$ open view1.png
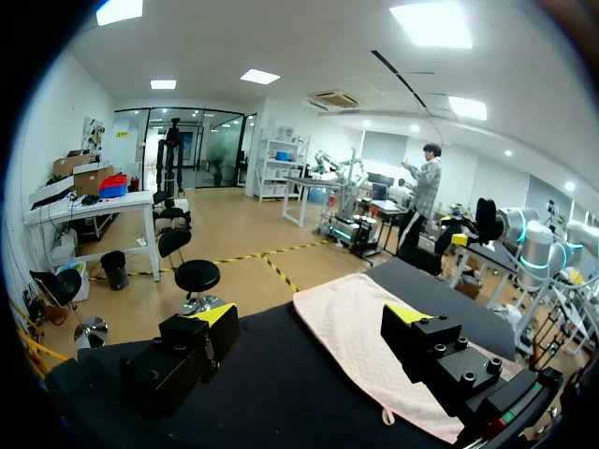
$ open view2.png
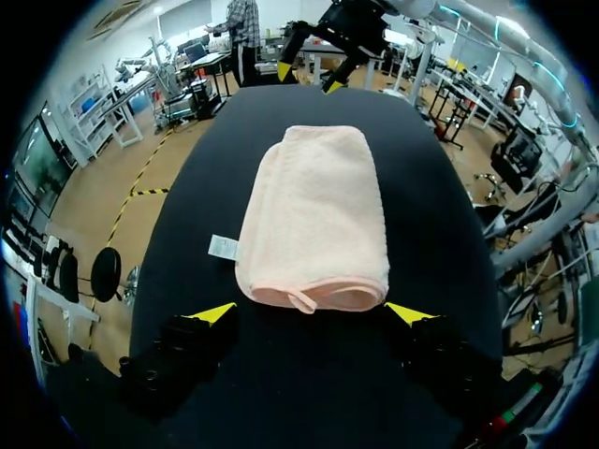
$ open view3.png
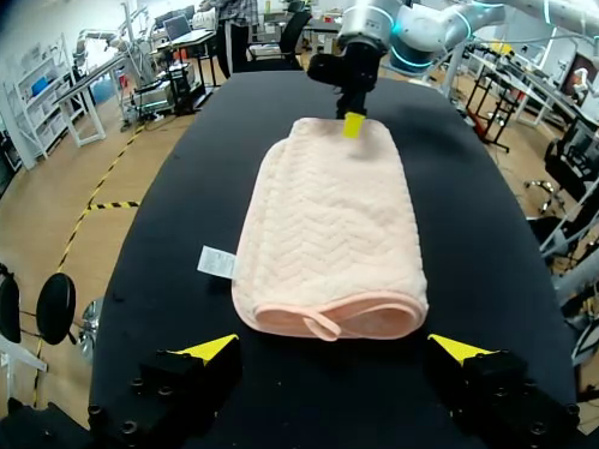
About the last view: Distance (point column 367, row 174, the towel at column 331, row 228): 0.10 m
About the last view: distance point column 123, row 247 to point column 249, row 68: 1.87 m
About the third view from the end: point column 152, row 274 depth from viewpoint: 1.32 m
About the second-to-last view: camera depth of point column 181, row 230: 0.30 m
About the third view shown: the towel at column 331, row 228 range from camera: 0.27 m
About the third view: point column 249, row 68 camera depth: 1.69 m
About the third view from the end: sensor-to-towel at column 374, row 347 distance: 0.36 m
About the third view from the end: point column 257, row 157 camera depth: 3.67 m
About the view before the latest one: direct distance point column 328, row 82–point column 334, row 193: 0.20 m
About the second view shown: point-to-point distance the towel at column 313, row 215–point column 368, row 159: 0.17 m
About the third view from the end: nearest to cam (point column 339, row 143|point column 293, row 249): point column 293, row 249
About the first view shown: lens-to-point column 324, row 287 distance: 0.54 m
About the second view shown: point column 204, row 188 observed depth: 0.34 m
